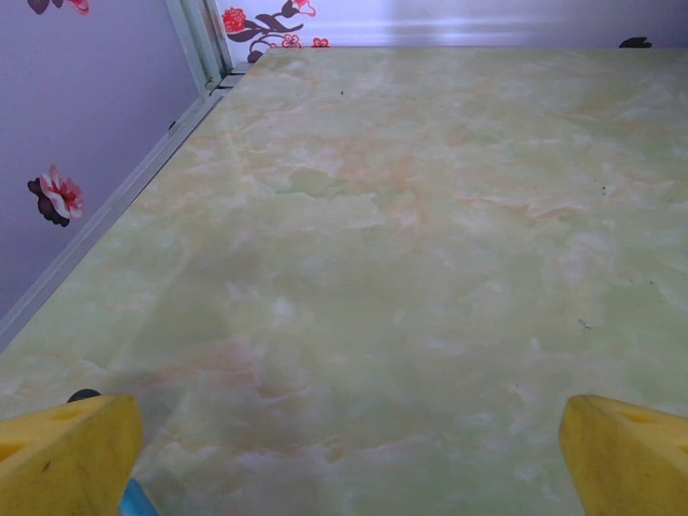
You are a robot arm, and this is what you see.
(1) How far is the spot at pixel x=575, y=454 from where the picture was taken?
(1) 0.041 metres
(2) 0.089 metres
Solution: 2
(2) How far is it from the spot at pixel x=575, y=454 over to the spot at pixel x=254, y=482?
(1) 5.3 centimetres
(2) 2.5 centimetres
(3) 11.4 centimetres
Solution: 3
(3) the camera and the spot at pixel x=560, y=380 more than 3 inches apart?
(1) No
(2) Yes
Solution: 2
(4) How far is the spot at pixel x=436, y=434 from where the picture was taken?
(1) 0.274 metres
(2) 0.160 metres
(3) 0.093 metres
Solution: 2
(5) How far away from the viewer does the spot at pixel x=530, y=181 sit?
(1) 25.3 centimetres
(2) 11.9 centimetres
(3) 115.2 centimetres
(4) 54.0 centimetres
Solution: 1
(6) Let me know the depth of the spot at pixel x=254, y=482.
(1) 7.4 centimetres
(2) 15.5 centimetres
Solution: 2
